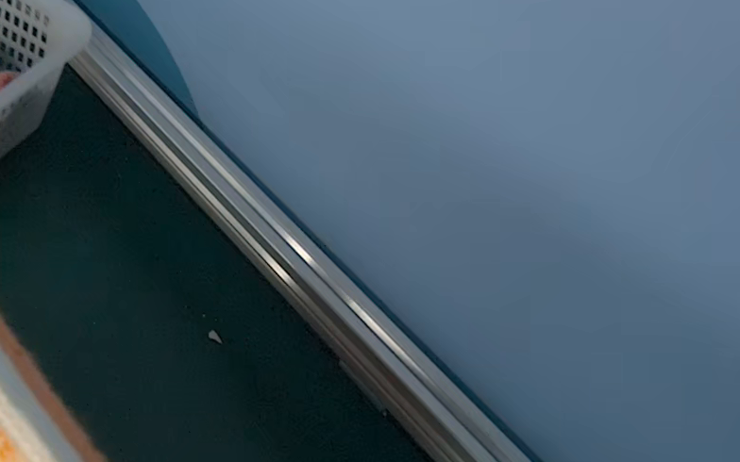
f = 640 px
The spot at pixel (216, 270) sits 20.8 inches from the camera.
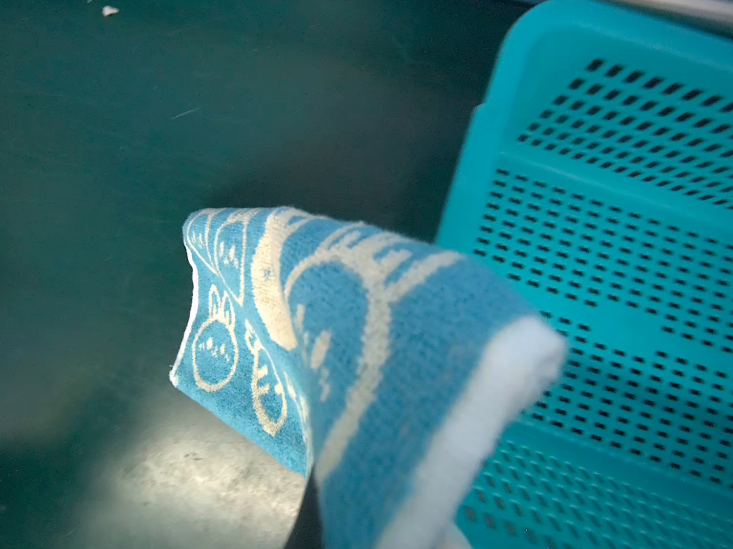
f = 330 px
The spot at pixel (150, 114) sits 9.6 inches from the camera.
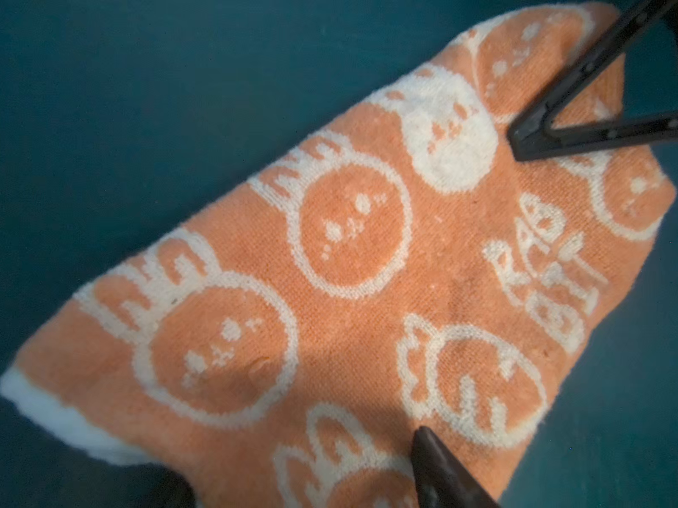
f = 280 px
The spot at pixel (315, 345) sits 3.4 inches from the camera.
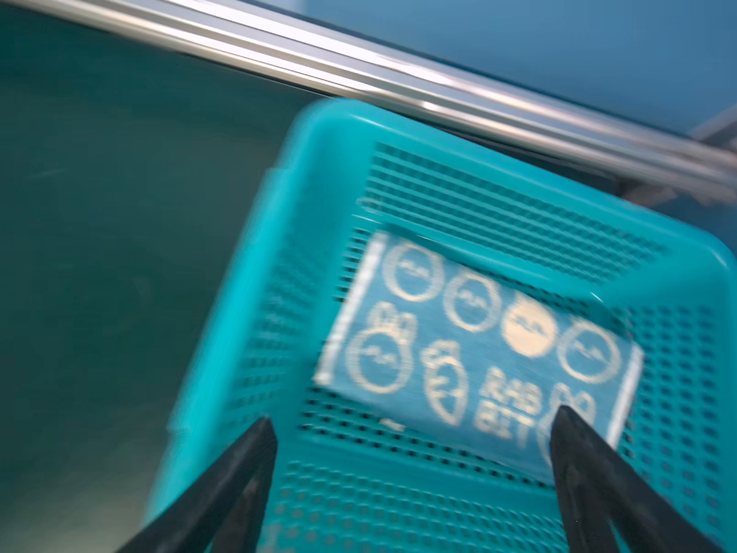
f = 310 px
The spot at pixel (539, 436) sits 10.0 inches from the camera.
